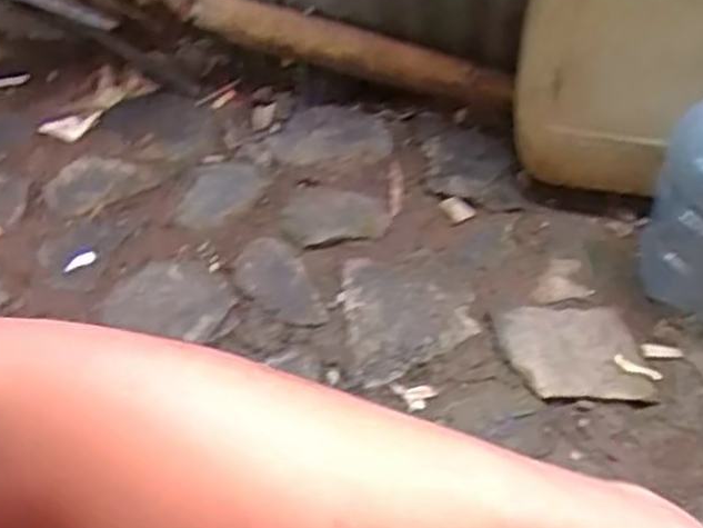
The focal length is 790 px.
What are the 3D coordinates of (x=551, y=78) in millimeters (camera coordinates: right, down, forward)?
(269, -249, 1062)

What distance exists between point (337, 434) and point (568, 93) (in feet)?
2.948

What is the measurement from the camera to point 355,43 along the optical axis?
4.228 feet

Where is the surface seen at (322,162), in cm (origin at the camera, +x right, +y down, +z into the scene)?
(-4.5, -15.8, 123.1)

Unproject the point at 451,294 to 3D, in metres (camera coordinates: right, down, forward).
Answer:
(0.131, 0.040, 1.031)

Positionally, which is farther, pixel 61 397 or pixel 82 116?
pixel 82 116

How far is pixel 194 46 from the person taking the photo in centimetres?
137.0

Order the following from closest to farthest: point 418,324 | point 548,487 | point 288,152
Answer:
point 548,487, point 418,324, point 288,152

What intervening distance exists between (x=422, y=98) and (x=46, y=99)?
2.079ft

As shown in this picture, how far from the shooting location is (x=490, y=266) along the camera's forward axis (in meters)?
1.069

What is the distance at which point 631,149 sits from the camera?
1.100 metres

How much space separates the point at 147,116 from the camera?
4.235 feet

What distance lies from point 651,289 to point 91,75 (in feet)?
3.092

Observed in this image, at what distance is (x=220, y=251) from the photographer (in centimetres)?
110.0

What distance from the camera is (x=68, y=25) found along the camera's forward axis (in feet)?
4.128

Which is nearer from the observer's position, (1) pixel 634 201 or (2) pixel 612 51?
(2) pixel 612 51

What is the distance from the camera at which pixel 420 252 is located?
43.53 inches

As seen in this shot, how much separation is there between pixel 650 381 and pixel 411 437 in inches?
29.67

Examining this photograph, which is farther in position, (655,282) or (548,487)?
(655,282)

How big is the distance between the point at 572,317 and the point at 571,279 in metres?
0.075

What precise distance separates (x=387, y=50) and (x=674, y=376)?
672 mm

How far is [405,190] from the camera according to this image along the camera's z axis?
3.898 ft

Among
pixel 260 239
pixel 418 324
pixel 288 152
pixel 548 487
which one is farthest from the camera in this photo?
pixel 288 152
